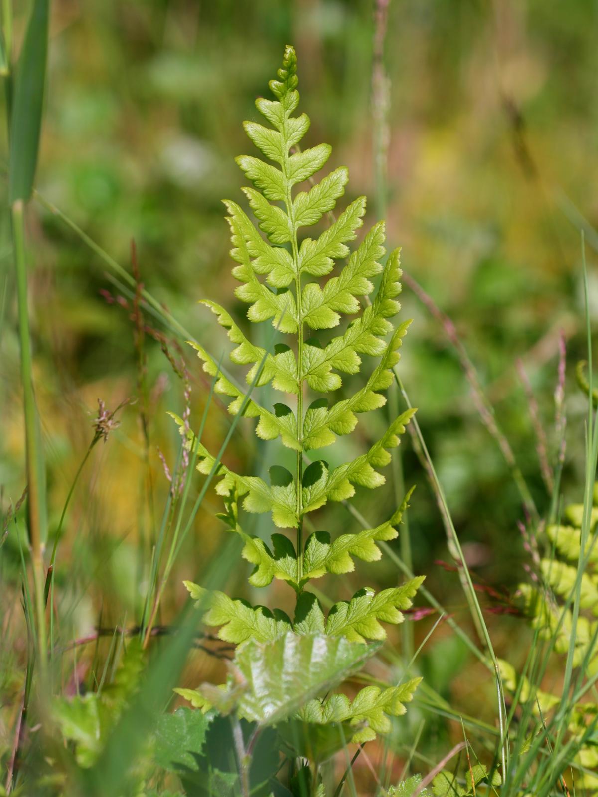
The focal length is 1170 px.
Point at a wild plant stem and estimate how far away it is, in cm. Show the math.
Location: (32, 434)
Endpoints: (16, 203), (44, 677)
Apparent size = sqrt((44 - 16)^2 + (677 - 203)^2) = 475 px
Physical size ≈ 19.0 cm
Distance = focal length * physical size / apparent size = 1170 * 19.0 / 475 = 46.8 cm
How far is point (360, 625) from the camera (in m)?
0.503
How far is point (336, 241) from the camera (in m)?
0.516
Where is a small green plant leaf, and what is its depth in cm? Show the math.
Location: (293, 673)
Endpoints: (240, 700), (375, 645)
Apparent size = sqrt((375 - 240)^2 + (700 - 645)^2) = 146 px
Physical size ≈ 5.7 cm
Distance = focal length * physical size / apparent size = 1170 * 5.7 / 146 = 45.7 cm
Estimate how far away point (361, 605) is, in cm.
50.8
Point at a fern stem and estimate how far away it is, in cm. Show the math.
Location: (299, 390)
Endpoints: (283, 167), (299, 582)
Apparent size = sqrt((299 - 283)^2 + (582 - 167)^2) = 415 px
Physical size ≈ 18.3 cm
Distance = focal length * physical size / apparent size = 1170 * 18.3 / 415 = 51.6 cm
